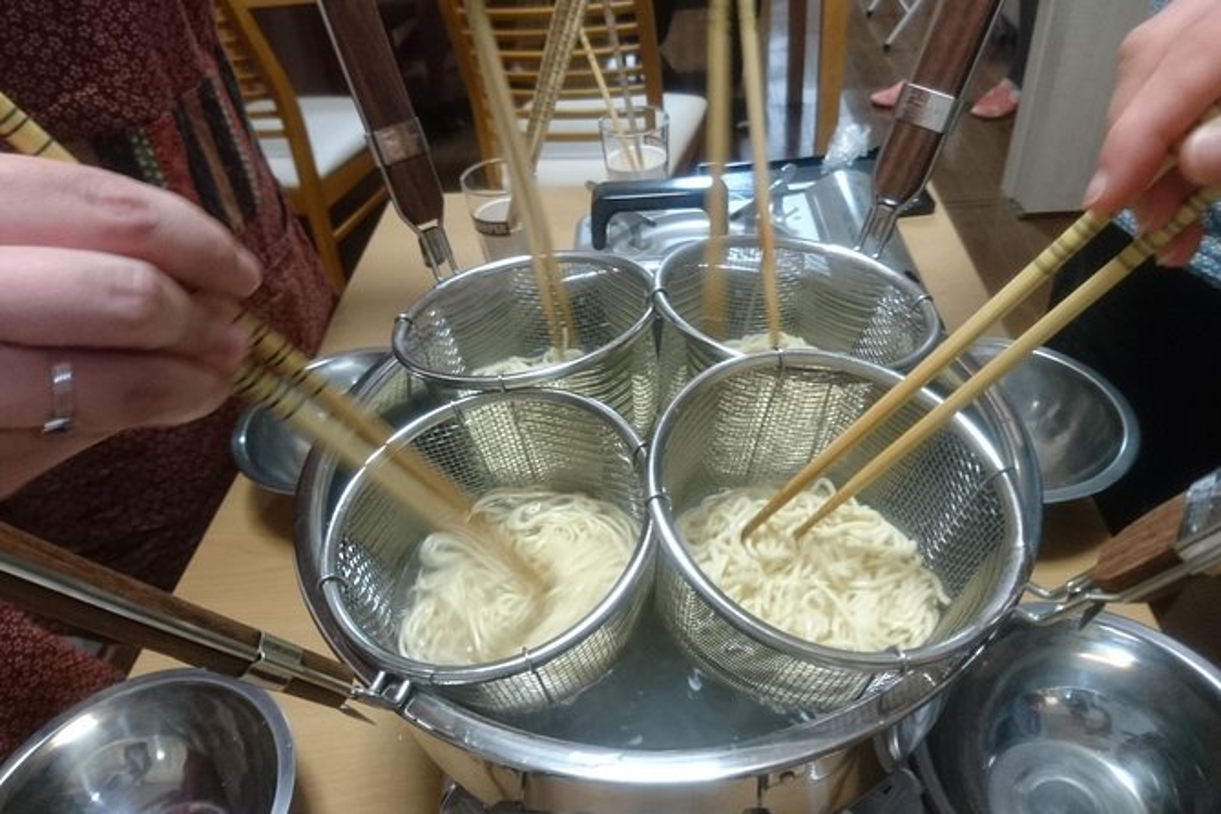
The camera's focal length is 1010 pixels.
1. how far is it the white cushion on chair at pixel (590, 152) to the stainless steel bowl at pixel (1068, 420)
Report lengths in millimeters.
622mm
